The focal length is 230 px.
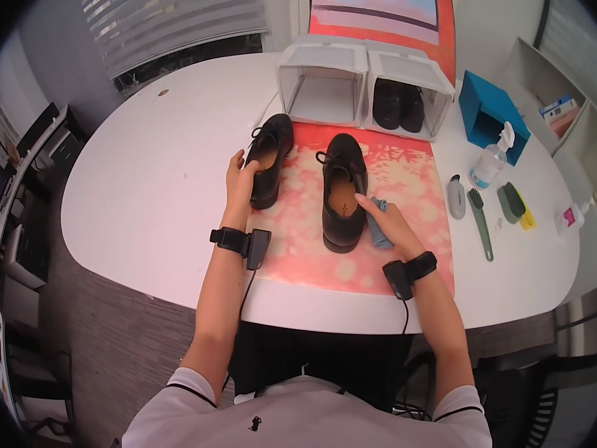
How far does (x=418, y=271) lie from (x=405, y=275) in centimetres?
2.5

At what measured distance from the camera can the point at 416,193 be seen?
1.553 feet

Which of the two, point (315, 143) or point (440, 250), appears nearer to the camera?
point (440, 250)

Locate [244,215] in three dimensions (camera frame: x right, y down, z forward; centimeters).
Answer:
(-9.2, -1.4, 38.4)

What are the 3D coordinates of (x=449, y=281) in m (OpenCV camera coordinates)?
(0.299, 0.116, 0.373)

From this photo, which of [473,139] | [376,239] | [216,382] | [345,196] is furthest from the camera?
[473,139]

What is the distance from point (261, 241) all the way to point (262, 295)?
0.316 feet

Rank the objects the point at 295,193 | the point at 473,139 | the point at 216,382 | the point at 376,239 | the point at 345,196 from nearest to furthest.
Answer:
the point at 216,382
the point at 376,239
the point at 345,196
the point at 295,193
the point at 473,139

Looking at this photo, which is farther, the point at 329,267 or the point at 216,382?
the point at 329,267

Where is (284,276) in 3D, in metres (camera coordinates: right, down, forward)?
(-0.026, 0.094, 0.408)

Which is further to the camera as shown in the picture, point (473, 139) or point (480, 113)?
point (473, 139)

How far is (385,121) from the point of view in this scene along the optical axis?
22.14 inches

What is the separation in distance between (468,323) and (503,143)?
1.370 feet

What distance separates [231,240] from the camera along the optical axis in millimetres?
361

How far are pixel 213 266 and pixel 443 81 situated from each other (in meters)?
0.673

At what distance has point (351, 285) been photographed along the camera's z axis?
1.282 feet

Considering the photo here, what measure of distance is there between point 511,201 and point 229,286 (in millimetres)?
700

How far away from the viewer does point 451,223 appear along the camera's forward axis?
0.434m

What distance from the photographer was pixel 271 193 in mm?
454

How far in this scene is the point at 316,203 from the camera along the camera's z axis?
0.479 meters

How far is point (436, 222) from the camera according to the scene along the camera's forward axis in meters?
0.434

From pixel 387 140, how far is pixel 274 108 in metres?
0.342

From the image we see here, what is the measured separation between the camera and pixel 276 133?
1.446ft
